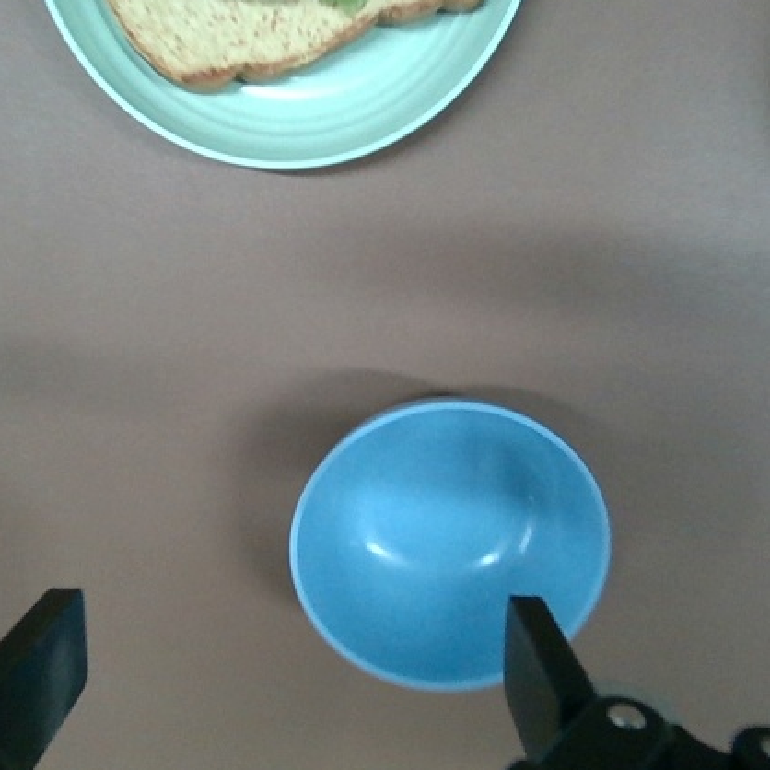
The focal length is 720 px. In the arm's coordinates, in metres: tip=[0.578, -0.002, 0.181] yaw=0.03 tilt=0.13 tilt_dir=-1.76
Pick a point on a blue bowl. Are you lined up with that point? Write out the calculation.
Blue bowl: pixel (450, 542)
Where the gripper would land: (330, 410)
Offset right in the image ~ 0.058 m
Offset up in the image ~ -0.068 m
Image right, in the arm's axes = (cos(yaw), sin(yaw)) = (cos(0.03), sin(0.03)) = (1.000, 0.030)
Image up, in the arm's axes = (-sin(yaw), cos(yaw)) = (-0.030, 1.000)
Move = offset right * image right + offset up * image up = 0.058 * (1.000, 0.030) + (-0.068) * (-0.030, 1.000) = (0.060, -0.066) m
New position = tip + move = (0.578, -0.002) + (0.060, -0.066) = (0.638, -0.068) m
Distance to move = sqrt(0.060**2 + (-0.066)**2) = 0.089 m
Lined up (within 0.02 m)? 0.089 >= 0.02, so no
